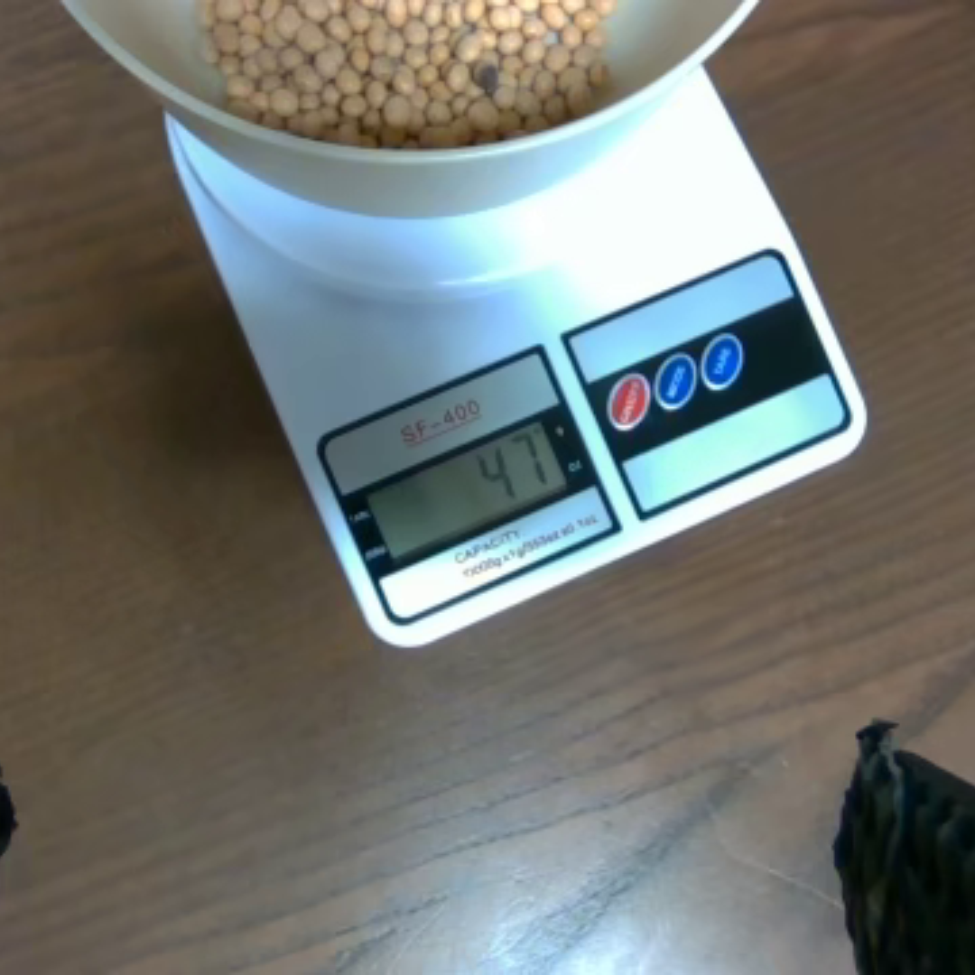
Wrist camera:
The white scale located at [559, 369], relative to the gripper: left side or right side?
right

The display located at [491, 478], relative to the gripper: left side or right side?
right

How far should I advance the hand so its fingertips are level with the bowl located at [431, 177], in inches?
4.3 in

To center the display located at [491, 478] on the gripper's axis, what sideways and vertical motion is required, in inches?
right: 0.7 in, then down: 1.2 in

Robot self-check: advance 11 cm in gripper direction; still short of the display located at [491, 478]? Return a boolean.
true

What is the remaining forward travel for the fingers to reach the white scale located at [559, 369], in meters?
0.162 m

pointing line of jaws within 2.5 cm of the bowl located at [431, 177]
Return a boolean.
false

